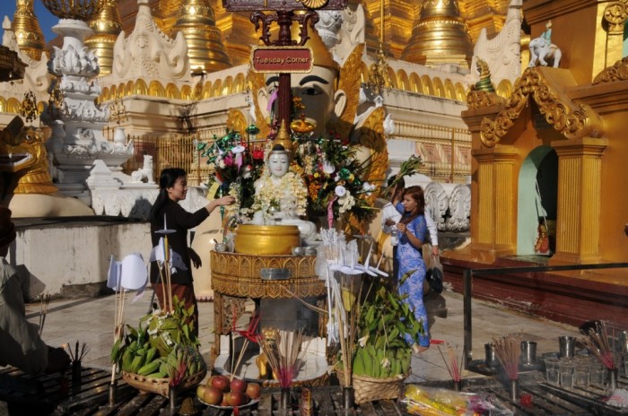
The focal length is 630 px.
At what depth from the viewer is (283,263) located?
14.0ft

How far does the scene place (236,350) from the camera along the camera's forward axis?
513cm

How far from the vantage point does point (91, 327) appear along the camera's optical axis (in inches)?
243

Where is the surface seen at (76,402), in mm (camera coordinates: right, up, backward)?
(-1238, -1014, -3287)

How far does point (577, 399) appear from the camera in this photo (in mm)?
3410

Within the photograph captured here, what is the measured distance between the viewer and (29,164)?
343 inches

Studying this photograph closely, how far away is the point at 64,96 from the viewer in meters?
11.3

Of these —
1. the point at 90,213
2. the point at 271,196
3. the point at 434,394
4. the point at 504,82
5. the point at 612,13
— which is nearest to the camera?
the point at 434,394

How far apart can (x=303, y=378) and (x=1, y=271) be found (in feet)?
6.55

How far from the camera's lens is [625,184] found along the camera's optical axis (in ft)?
20.9

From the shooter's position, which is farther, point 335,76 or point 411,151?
point 411,151

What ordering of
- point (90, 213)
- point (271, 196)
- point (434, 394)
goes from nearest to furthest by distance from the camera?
point (434, 394)
point (271, 196)
point (90, 213)

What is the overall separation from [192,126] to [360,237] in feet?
37.4

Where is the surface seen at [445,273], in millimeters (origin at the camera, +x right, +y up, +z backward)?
(1762, -884, -8445)

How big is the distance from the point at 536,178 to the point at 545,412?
527 cm

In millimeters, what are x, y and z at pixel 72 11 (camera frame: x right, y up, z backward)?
(-4267, 3475, -11117)

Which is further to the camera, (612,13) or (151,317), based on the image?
(612,13)

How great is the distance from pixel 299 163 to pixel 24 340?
285 centimetres

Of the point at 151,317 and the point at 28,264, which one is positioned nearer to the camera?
the point at 151,317

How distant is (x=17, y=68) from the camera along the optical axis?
818 cm

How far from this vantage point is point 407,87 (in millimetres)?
16219

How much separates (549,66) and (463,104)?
9931 millimetres

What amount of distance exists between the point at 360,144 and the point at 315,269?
3.70 metres
